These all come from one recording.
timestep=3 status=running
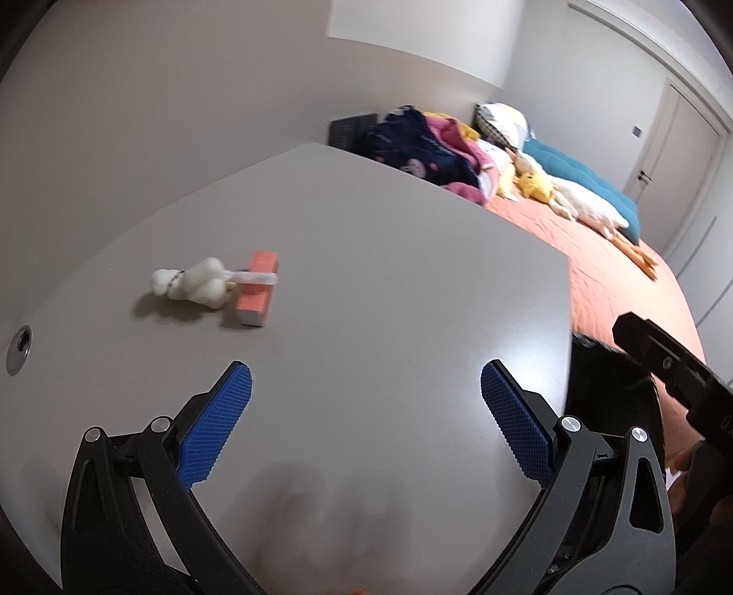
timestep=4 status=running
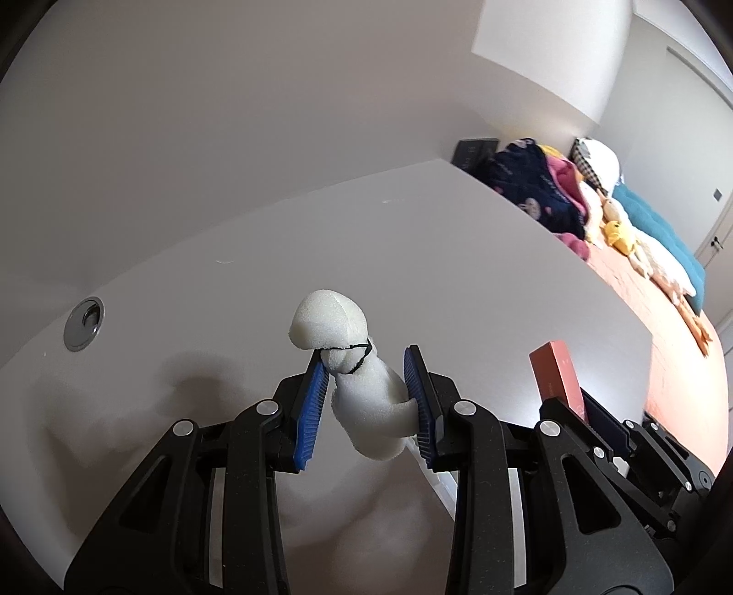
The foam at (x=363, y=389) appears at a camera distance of 10.0 cm.
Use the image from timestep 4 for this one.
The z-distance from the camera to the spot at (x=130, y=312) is 19.5 cm.
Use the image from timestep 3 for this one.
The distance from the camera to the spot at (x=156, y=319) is 19.0 cm.
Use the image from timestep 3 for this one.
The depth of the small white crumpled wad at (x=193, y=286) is 18.2 cm.
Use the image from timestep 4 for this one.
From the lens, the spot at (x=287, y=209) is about 31.2 cm away.
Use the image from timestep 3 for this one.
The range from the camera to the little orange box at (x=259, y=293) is 20.4 cm.
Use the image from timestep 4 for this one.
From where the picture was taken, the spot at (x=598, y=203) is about 110.3 cm away.
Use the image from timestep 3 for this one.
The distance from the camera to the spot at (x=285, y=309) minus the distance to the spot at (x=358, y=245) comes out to -6.7 cm.
